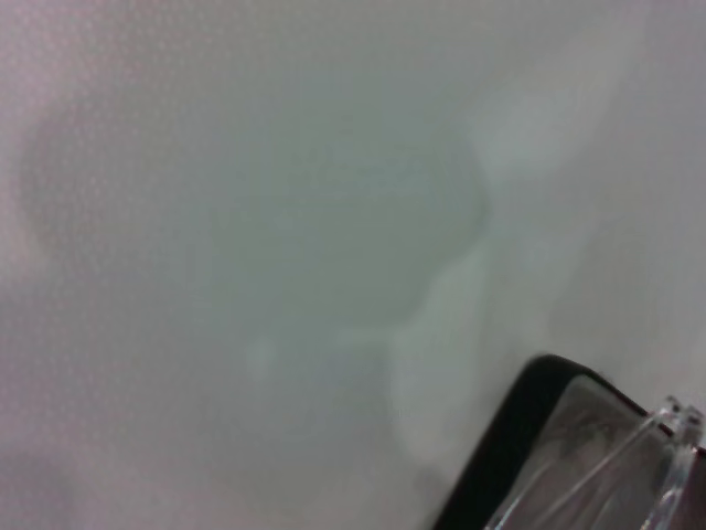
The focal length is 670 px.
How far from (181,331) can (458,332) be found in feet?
0.237

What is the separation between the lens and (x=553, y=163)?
0.559 feet

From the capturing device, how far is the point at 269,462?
14.9 centimetres

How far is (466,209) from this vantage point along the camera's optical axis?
0.159 metres

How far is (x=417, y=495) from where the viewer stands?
0.179m

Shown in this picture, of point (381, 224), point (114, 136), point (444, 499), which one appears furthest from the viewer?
point (444, 499)

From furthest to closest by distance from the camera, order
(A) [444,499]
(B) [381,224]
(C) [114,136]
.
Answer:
(A) [444,499] → (B) [381,224] → (C) [114,136]

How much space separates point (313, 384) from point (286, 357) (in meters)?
0.011

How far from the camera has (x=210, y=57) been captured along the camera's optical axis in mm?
116

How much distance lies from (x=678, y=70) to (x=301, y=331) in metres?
0.130

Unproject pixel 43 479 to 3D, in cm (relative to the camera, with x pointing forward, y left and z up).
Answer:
(12.2, 5.7, -3.8)

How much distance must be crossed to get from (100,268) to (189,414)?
36 mm

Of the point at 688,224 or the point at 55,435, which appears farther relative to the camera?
the point at 688,224

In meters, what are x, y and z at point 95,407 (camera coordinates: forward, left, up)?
(0.123, 0.048, -0.026)

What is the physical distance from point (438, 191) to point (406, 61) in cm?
3.0

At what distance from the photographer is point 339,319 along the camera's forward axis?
0.148 metres

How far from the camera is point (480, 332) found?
17.4cm

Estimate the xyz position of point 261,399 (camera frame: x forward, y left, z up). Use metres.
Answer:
(0.143, 0.021, -0.028)

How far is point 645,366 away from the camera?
0.223m

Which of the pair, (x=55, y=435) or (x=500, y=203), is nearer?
(x=55, y=435)

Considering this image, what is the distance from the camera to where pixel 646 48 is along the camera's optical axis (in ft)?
0.581

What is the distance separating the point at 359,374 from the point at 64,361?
0.064 meters
